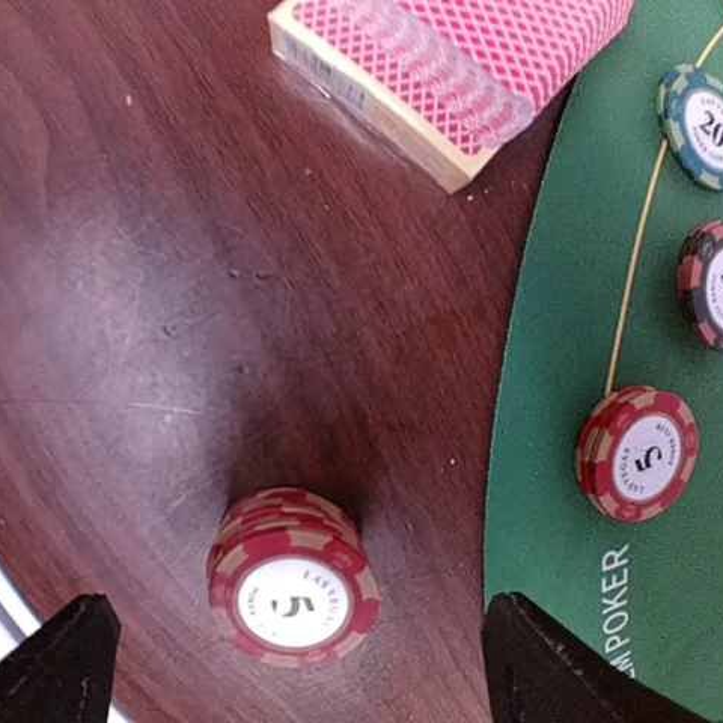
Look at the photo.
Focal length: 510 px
**sideways offset the pink-backed playing card vs gripper
(Unit: millimetres) Reply in plain English.**
Probably 38 millimeters to the right.

**How far past the fingertips, in the pointing direction, is the pink-backed playing card? (Unit: millimetres) Reply in plain English.**
Close to 49 millimeters.

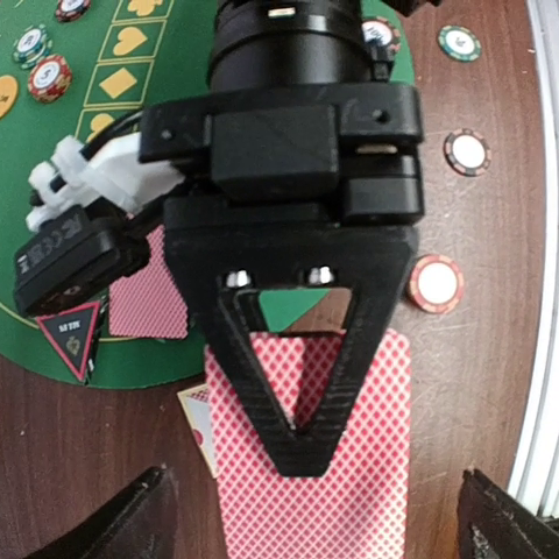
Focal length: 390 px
**sideways offset the pink-backed playing card at (348, 512) vs gripper
(Unit: millimetres) Reply in plain English.**
Probably 11 millimeters to the right.

**How far past the fingertips, in the pointing direction, is the pink-backed playing card at (348, 512)? (Unit: millimetres) Reply in plain English.**
Close to 13 millimeters.

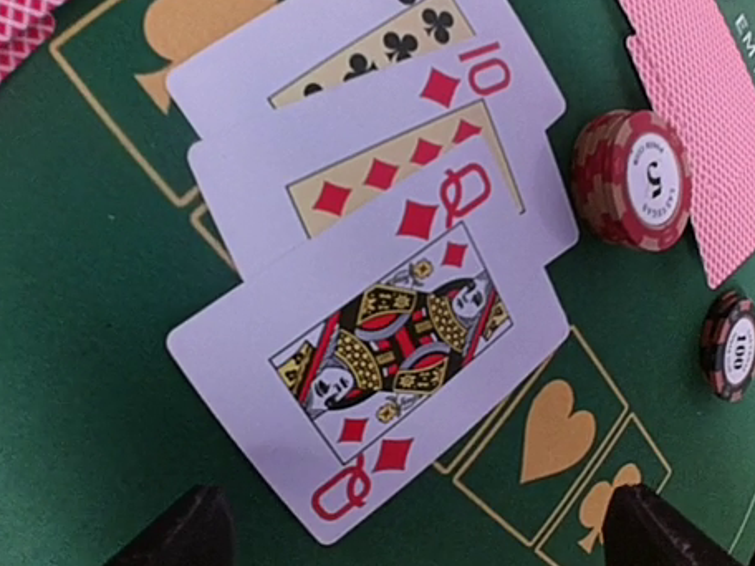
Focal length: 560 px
**sideways offset the pale card at (345, 364) vs gripper
(Unit: millimetres) Reply in plain English.**
Probably 16 millimeters to the left.

**How far past the fingertips, in the pointing direction, is the pale card at (345, 364)? (Unit: millimetres) Reply in plain English.**
Close to 35 millimeters.

